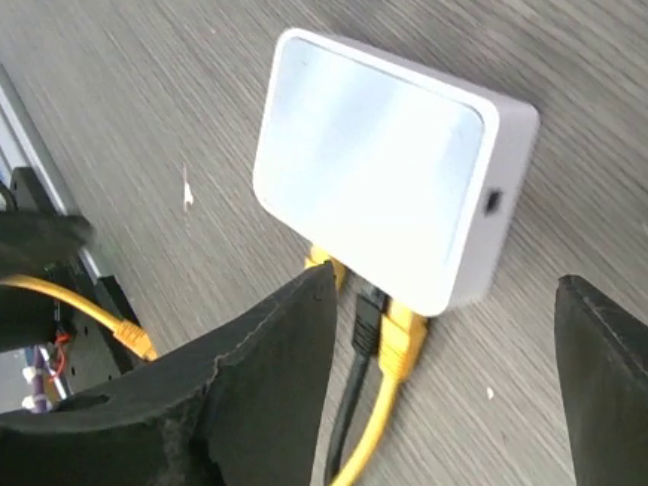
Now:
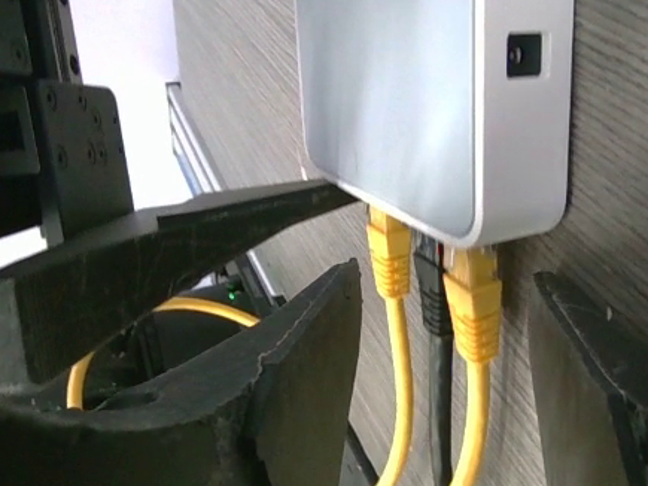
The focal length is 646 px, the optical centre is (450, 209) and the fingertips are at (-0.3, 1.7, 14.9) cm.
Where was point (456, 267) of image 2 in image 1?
[398, 315]
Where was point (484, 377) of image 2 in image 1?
[396, 390]
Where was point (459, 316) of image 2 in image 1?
[391, 348]
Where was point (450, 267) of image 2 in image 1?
[392, 314]
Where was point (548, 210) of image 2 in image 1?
[478, 296]
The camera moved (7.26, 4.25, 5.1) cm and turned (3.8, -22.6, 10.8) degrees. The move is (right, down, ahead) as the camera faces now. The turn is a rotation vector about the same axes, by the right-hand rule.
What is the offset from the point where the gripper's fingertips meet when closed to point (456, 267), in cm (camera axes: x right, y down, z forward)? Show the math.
In image 1: (398, 315)
Lens distortion: small
Corrected for the turn = (398, 315) rotated by (-3.8, 22.6, -10.8) degrees = (687, 350)
Disparity in x = 687 − 456 = 231 px
Pixels from centre = 687 − 450 = 237 px
Depth = (focal length × move right − pixels from centre × move ahead) ÷ disparity = (646 × 7.26 − 237 × 5.1) ÷ 231 = (4689.96 − 1208.7) ÷ 231 = 3481.26 ÷ 231 = 15.1 cm
Right of the camera = (x − centre x) × depth ÷ focal length = (456 − 450) × 15.1 ÷ 646 = 0.1 cm
Down from the camera = (y − centre y) × depth ÷ focal length = (267 − 209) × 15.1 ÷ 646 = 1.4 cm
From the fingertips = (right, down, depth) − fingertips = (0.1, 1.4, 15.1) − (-0.3, 1.7, 14.9) = (0.4, -0.3, 0.2) cm
Between the fingers? yes
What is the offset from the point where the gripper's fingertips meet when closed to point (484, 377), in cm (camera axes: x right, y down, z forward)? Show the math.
In image 1: (396, 390)
Lens distortion: small
Corrected for the turn = (396, 390) rotated by (-3.8, 22.6, -10.8) degrees = (701, 432)
Disparity in x = 701 − 484 = 217 px
Pixels from centre = 701 − 450 = 251 px
Depth = (focal length × move right − pixels from centre × move ahead) ÷ disparity = (646 × 7.26 − 251 × 5.1) ÷ 217 = (4689.96 − 1280.1) ÷ 217 = 3409.86 ÷ 217 = 15.7 cm
Right of the camera = (x − centre x) × depth ÷ focal length = (484 − 450) × 15.7 ÷ 646 = 0.8 cm
Down from the camera = (y − centre y) × depth ÷ focal length = (377 − 209) × 15.7 ÷ 646 = 4.1 cm
From the fingertips = (right, down, depth) − fingertips = (0.8, 4.1, 15.7) − (-0.3, 1.7, 14.9) = (1.1, 2.4, 0.8) cm
Between the fingers? no
